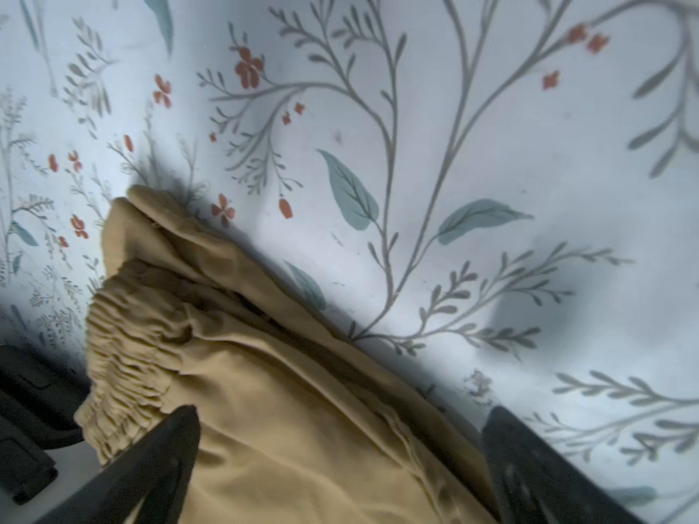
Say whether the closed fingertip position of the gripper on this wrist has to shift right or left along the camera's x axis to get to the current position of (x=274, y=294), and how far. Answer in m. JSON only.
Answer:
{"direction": "left", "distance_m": 0.031}

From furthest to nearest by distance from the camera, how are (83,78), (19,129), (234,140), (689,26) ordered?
(19,129) → (83,78) → (234,140) → (689,26)

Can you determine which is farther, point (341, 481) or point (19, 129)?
point (19, 129)

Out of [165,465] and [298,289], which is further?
[298,289]

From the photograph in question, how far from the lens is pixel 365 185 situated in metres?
0.106

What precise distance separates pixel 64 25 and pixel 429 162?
0.187 meters

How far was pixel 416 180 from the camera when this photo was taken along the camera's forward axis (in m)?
0.098

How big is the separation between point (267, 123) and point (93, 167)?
0.421 ft

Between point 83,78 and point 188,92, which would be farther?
point 83,78

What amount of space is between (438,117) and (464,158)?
0.55 inches

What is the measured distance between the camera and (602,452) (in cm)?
10.5

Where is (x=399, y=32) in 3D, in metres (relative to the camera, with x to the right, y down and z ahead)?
(0.015, -0.064, 0.086)

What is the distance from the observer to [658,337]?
8.7 cm

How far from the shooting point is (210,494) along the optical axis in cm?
15.3

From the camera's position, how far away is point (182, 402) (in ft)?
0.442

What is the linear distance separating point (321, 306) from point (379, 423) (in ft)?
0.166

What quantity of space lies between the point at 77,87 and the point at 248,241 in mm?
122

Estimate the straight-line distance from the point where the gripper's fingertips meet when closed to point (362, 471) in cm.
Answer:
4.2

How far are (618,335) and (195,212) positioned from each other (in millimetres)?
173

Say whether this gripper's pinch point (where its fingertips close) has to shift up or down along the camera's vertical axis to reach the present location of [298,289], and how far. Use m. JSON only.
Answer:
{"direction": "up", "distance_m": 0.037}

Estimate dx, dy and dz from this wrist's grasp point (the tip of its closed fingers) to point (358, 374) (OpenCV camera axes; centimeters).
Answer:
(0.7, -0.3, 3.3)

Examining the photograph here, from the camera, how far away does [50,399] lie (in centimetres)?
25.0

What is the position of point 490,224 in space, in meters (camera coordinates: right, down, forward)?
(0.044, -0.011, 0.094)

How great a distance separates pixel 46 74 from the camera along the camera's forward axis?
0.155 metres

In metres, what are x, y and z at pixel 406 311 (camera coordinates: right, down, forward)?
(0.022, 0.018, 0.117)

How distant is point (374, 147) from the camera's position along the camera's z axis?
0.100m

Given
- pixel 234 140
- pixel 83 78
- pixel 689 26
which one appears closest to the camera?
pixel 689 26
